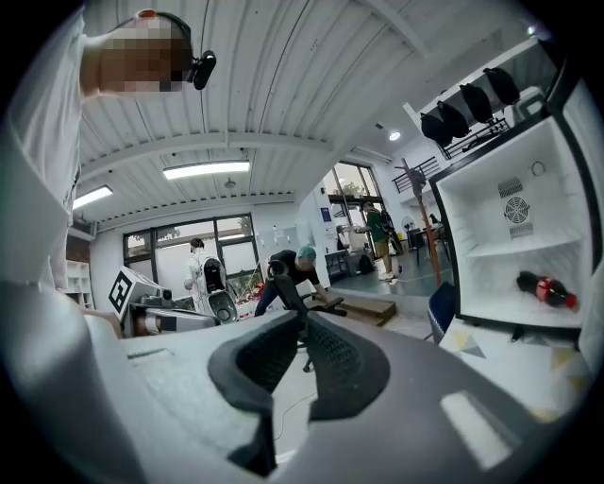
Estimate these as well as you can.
### Length of the straight line joining pixel x=323, y=207 and pixel x=326, y=143? Give it in cm. No need to be exact. Just the number.
212

### Depth reading at pixel x=323, y=207? Give it in cm. No need to be exact. Just the number.
413

### In this photo, does pixel x=314, y=220 lie less than 800 centimetres from the point the shot was taken from? Reply YES or NO.
YES

### What's the depth of pixel x=326, y=143 in this frame? Give it in cm. No need to be exact. Just the number.
213

